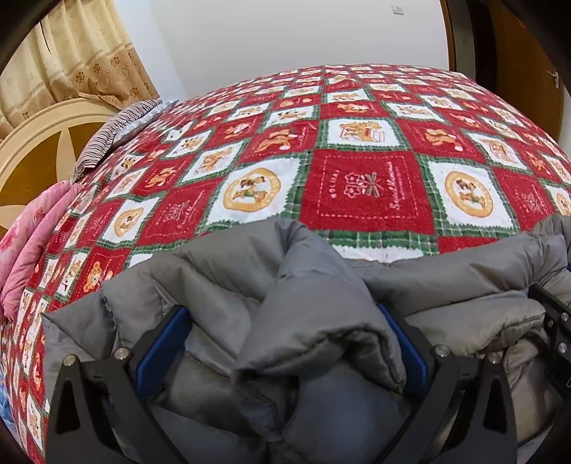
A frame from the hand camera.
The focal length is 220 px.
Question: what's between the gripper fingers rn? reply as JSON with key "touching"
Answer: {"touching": "bunched-up grey fabric"}

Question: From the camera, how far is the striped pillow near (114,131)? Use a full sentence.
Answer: The camera depth at the striped pillow near (114,131) is 0.723 m.

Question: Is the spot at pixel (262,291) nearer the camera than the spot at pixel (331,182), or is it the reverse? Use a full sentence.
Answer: When the spot at pixel (262,291) and the spot at pixel (331,182) are compared by distance to the camera, the closer is the spot at pixel (262,291).

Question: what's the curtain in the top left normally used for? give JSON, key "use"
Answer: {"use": "covering a window to block light and give privacy"}

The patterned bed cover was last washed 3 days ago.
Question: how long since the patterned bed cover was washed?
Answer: 3 days

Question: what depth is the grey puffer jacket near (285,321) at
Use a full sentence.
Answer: The camera's distance to the grey puffer jacket near (285,321) comes out to 0.067 m.

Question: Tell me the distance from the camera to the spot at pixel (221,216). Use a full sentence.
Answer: In this image, the depth of the spot at pixel (221,216) is roughly 0.170 m.

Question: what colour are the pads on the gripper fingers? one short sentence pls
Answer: The finger pads are blue.

